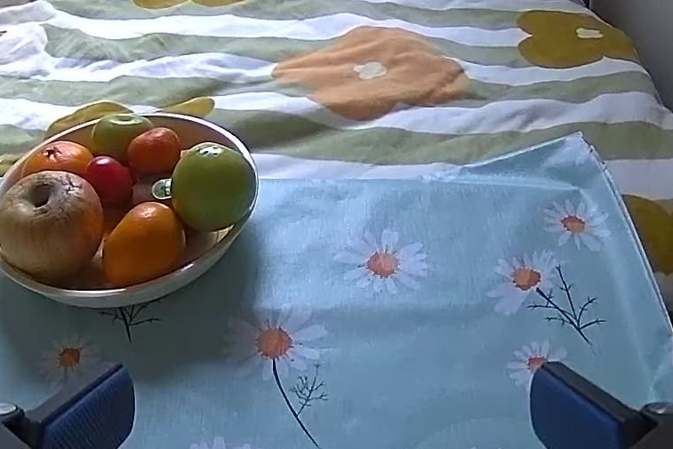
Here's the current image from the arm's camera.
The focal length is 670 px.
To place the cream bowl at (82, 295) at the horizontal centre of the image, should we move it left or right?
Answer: right
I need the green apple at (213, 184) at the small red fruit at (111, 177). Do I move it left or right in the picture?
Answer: left
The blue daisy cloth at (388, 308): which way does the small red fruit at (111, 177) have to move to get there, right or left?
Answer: right
